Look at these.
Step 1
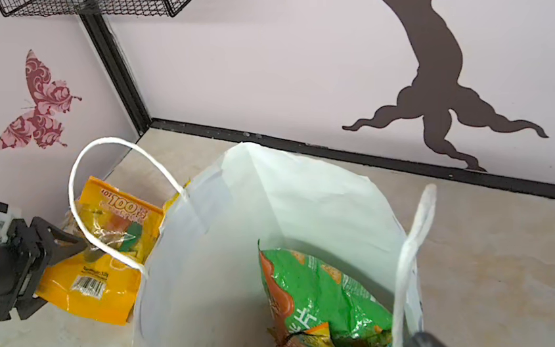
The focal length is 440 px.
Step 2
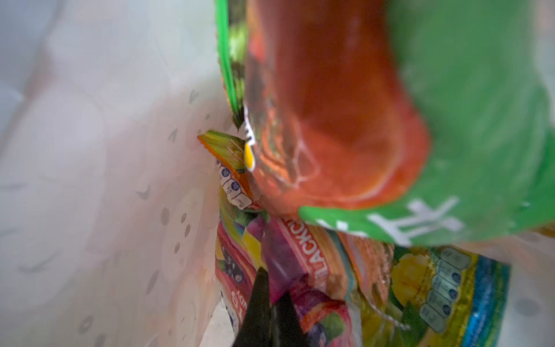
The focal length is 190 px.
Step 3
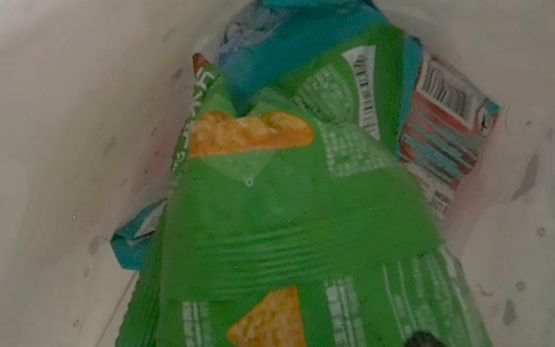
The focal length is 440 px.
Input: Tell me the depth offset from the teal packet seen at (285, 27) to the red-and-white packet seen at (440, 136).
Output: roughly 4.3 centimetres
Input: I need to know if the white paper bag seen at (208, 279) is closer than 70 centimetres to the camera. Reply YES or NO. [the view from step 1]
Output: YES
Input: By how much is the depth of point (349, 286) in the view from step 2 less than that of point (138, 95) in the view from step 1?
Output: 85.0 centimetres
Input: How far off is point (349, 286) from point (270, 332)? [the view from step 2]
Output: roughly 3.3 centimetres
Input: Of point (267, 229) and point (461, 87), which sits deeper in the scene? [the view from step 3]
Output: point (461, 87)
